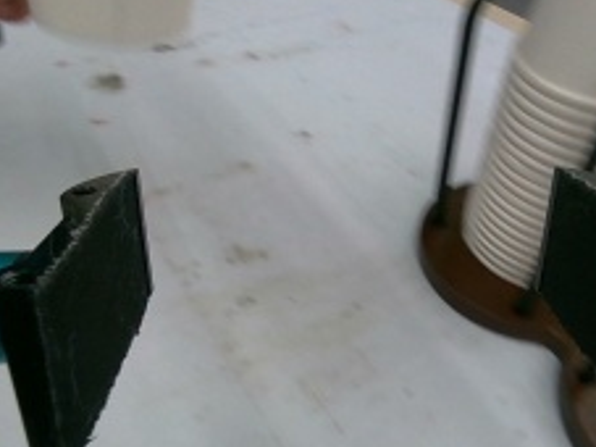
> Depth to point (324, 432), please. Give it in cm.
21.5 cm
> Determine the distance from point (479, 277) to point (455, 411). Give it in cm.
6.7 cm
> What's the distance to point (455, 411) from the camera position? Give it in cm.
22.3 cm
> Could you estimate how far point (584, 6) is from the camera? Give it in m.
0.187 m
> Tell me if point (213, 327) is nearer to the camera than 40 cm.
yes
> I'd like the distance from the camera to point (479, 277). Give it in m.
0.263 m
